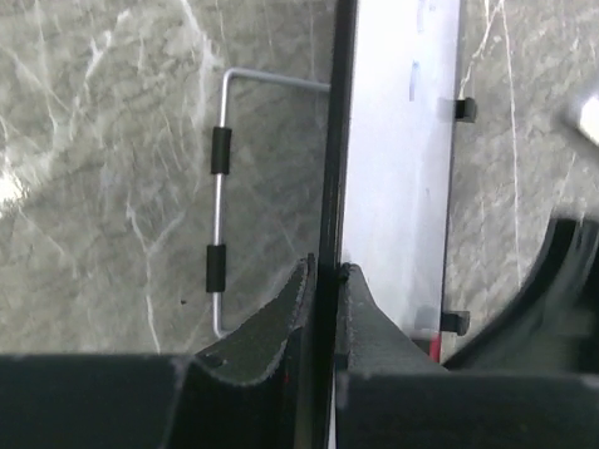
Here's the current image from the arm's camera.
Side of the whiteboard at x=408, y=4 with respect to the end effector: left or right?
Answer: right
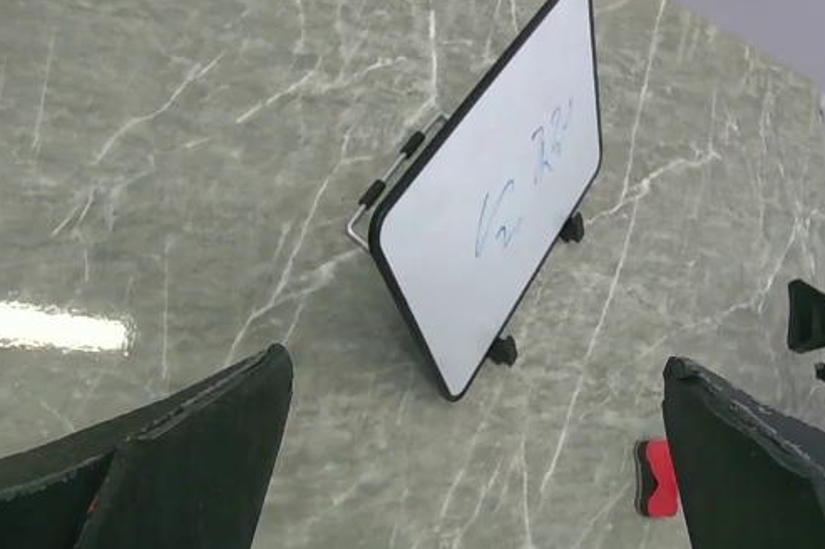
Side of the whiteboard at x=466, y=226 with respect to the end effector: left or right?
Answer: left
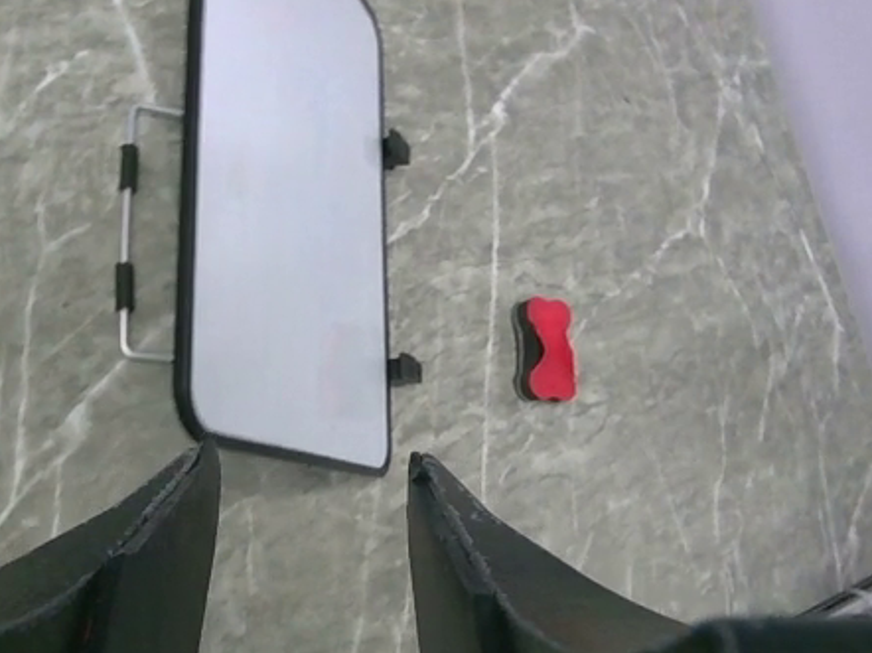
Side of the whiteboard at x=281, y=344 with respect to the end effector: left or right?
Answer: left
